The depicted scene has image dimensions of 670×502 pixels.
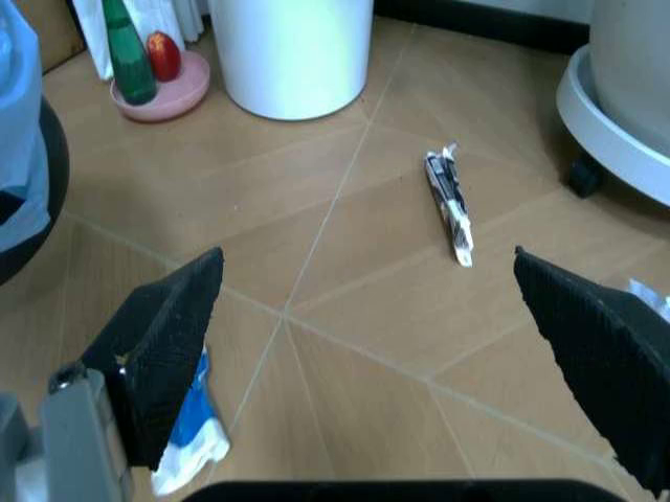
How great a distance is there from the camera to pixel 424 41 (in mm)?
918

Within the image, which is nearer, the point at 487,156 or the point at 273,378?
the point at 273,378

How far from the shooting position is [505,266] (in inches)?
20.20

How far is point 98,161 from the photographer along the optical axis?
2.134 feet

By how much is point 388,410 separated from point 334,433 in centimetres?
6.9

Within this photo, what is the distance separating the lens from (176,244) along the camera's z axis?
545mm

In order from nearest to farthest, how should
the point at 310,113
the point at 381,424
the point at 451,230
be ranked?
the point at 381,424, the point at 451,230, the point at 310,113

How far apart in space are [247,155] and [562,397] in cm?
58.6

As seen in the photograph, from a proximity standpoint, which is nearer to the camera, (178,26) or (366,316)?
(366,316)

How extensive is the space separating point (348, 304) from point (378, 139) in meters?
0.314

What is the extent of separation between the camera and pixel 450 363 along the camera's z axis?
0.435 metres

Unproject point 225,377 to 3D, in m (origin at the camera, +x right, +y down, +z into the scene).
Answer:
(-0.133, 0.117, 0.428)

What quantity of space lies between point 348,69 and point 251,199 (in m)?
0.296

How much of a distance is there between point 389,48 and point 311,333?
68.5 centimetres

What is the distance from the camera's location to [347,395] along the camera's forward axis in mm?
415

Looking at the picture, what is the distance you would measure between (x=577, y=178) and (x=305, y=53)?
20.51 inches

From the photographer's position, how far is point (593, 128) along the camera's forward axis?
54.6 centimetres

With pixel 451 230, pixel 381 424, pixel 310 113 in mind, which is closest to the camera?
pixel 381 424

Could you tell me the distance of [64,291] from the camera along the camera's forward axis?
49.8 centimetres

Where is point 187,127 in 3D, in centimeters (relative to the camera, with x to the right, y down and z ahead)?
(-30.3, -20.4, 71.3)

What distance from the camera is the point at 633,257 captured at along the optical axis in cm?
52.0

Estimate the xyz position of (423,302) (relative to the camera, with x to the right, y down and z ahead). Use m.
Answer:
(0.133, 0.052, 0.483)

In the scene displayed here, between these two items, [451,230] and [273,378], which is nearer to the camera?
[273,378]
